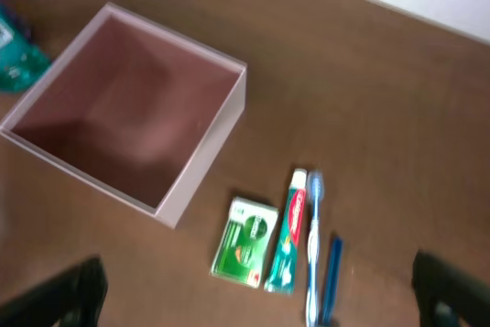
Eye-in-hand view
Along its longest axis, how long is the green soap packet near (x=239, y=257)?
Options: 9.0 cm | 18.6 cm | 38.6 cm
9.0 cm
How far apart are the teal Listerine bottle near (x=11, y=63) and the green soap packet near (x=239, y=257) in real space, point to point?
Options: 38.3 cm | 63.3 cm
38.3 cm
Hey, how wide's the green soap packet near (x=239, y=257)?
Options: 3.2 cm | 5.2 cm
5.2 cm
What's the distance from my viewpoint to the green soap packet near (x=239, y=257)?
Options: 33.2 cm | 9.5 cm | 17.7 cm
33.2 cm
